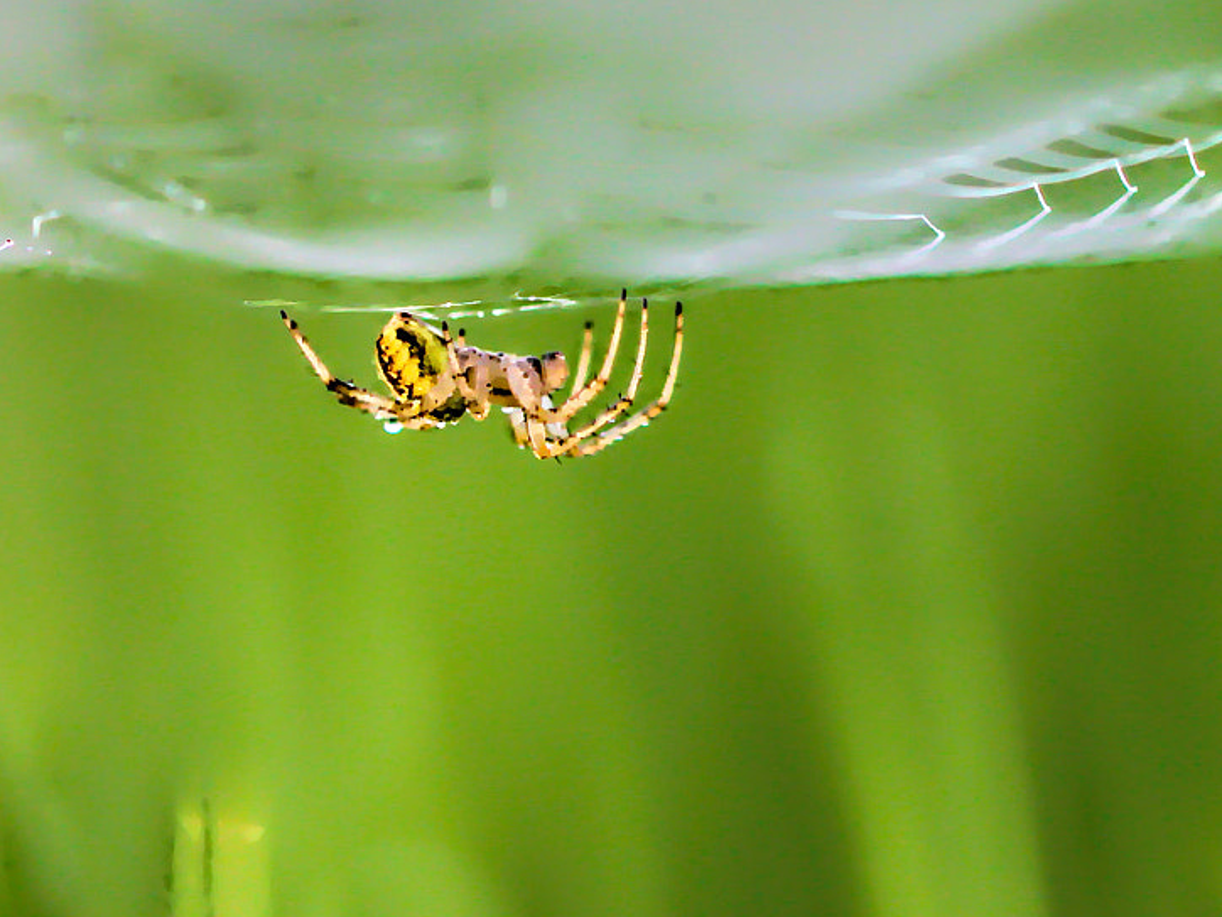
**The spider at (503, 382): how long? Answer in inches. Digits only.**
0.6

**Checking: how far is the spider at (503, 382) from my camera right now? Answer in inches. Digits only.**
2.7

